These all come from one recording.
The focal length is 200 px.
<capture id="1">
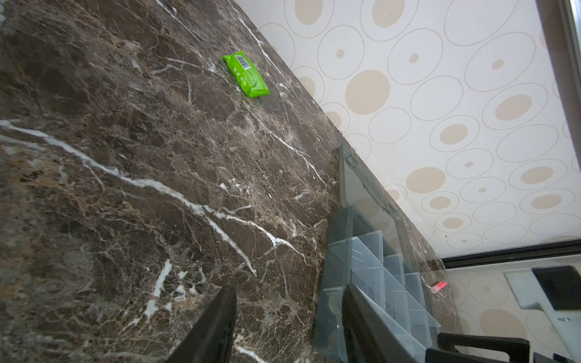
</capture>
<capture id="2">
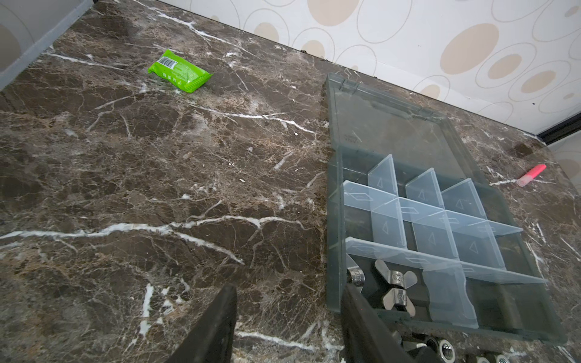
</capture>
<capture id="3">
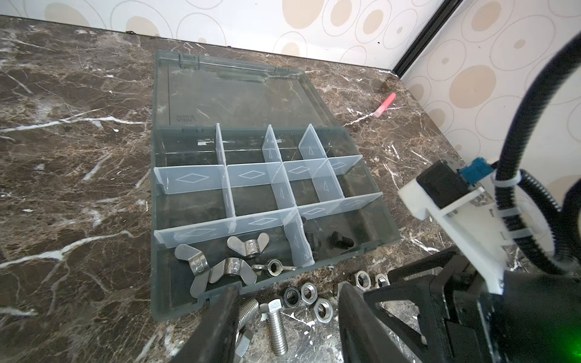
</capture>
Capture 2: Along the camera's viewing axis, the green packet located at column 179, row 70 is 297 mm out.
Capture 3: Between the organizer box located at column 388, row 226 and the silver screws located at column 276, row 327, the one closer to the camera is the silver screws.
